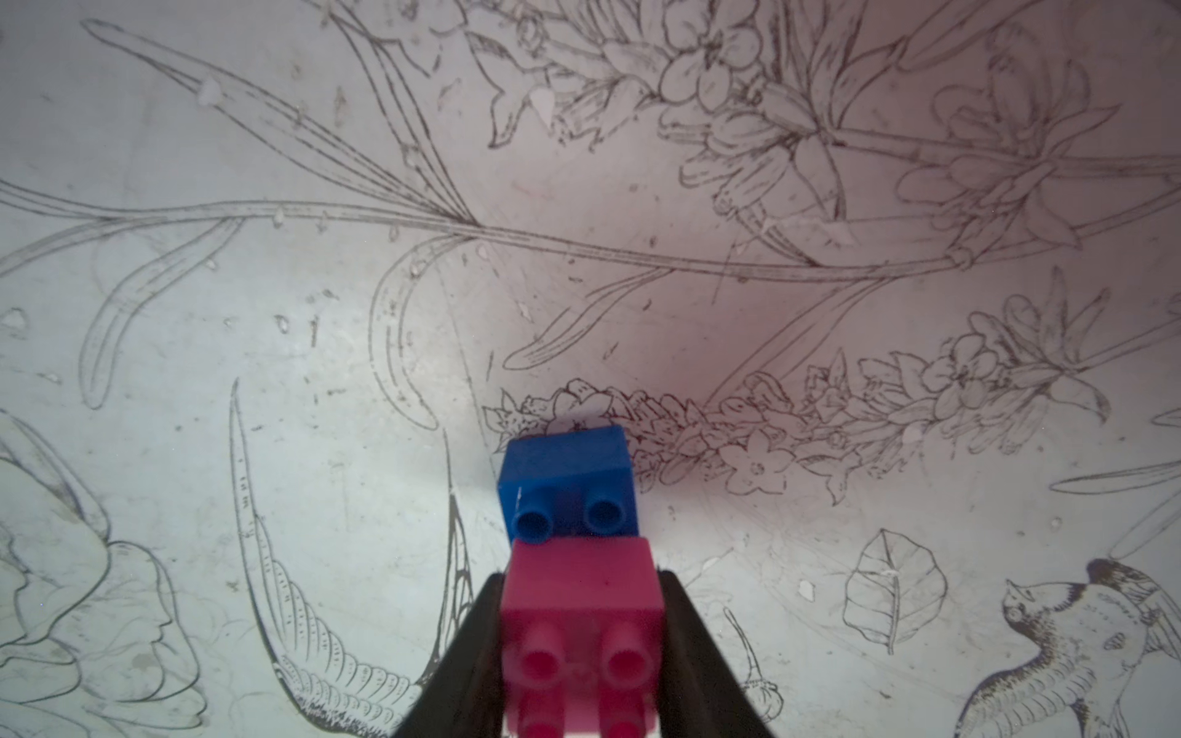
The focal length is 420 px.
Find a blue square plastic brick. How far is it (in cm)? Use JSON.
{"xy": [568, 488], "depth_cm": 9.2}
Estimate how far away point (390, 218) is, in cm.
9.5
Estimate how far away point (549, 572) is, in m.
0.09
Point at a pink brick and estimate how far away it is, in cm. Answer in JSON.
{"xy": [580, 601], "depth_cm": 7.8}
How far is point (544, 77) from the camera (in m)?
0.09
